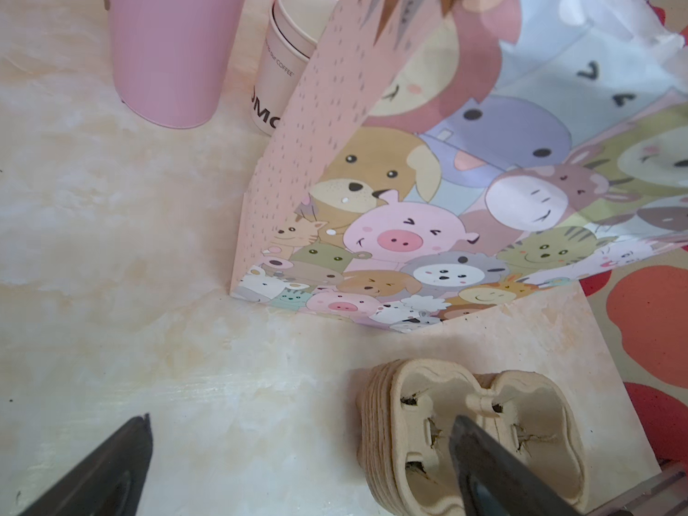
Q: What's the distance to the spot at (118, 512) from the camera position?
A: 2.9 inches
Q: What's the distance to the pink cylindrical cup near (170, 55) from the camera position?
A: 9.3 inches
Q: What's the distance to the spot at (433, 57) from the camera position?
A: 3.8 inches
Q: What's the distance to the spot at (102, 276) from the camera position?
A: 8.8 inches
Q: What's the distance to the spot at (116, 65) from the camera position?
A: 10.1 inches
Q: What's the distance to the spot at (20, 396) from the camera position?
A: 6.9 inches
